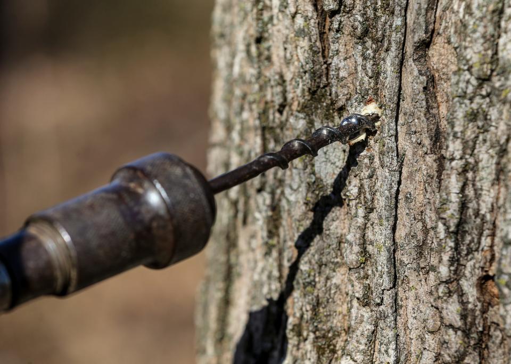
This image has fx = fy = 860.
(1) From where this photo was taken, how far away is the drill bit at (298, 149)? A rough figure will do.
Solution: The camera is 0.39 meters from the drill bit at (298, 149).
(2) Estimate the camera's range to the spot at pixel (357, 130). A rough figure will do.
Solution: 0.41 meters, roughly.
(3) How far away does the spot at pixel (283, 255) sit from the point where this was shot? A rough figure will do.
Solution: Roughly 0.48 meters.
